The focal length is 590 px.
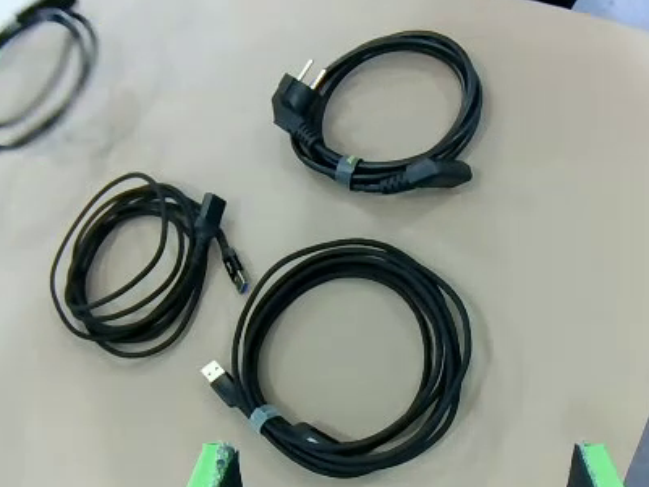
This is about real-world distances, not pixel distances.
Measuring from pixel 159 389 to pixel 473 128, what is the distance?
29.2 centimetres

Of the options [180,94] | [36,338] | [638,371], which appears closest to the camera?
[638,371]

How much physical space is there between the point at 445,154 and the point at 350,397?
0.18m

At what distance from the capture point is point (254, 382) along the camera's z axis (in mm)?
369

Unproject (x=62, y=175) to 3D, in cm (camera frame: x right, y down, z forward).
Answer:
(-25.9, -7.2, 53.9)

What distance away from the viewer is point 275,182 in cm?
44.9

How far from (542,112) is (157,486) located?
385 millimetres

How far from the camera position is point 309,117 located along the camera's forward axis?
0.44 metres

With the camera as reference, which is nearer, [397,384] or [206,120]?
[397,384]

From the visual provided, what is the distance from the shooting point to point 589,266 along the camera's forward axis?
347 millimetres

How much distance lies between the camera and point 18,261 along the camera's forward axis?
0.51 m

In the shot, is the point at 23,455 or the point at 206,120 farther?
the point at 206,120

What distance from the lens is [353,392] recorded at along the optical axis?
0.36 metres

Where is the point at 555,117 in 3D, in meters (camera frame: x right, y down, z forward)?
(0.168, -0.097, 0.402)

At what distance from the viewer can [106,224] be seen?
47.2 cm

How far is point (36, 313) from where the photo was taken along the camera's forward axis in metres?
0.47

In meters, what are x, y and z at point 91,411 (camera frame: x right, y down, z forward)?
(-0.180, 0.123, 0.410)

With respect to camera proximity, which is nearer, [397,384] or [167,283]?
[397,384]

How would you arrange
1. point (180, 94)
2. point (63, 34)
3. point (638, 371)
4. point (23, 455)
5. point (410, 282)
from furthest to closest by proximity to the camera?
point (63, 34) > point (180, 94) > point (23, 455) > point (410, 282) > point (638, 371)

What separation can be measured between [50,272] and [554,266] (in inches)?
15.50

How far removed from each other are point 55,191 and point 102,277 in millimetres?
132

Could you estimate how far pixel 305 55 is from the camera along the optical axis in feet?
1.65

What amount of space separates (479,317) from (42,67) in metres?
0.60
